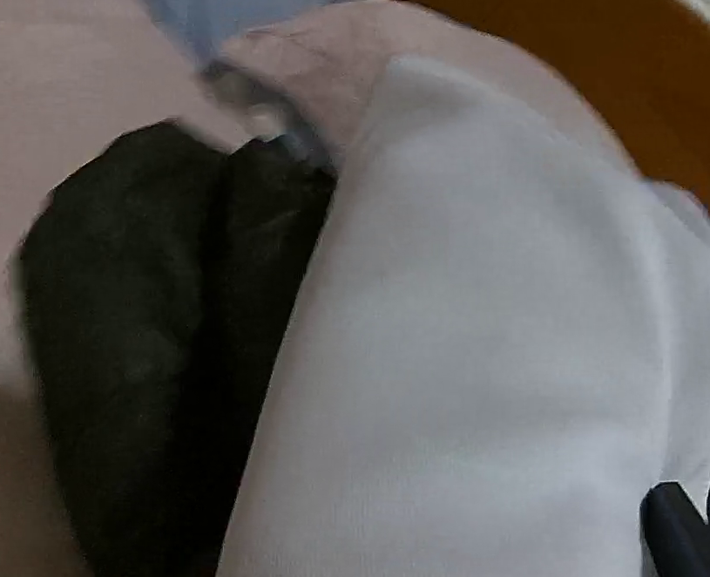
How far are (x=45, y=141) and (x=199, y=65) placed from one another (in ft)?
0.648

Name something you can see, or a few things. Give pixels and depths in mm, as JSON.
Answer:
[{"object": "white-and-navy garment", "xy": [454, 382], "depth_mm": 82}, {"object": "orange headboard", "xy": [559, 33], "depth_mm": 641}]

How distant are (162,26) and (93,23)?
0.257ft

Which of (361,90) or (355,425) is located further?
(361,90)

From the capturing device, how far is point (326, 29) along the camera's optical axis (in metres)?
0.324

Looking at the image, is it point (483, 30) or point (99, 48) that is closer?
point (99, 48)

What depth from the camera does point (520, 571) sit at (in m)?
0.066

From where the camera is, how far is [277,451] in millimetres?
79

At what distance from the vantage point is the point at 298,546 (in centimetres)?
6.9

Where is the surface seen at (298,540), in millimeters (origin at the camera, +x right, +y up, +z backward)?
(-9, -35, -69)

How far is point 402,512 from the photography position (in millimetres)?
70

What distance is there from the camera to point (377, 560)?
0.218 feet

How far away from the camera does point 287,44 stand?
1.088 ft

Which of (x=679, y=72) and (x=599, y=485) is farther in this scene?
(x=679, y=72)

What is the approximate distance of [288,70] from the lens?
0.338m

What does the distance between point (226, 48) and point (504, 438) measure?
0.359m

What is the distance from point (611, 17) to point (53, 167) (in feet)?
2.274

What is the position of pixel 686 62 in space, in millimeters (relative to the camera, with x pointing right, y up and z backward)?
(419, 322, -569)
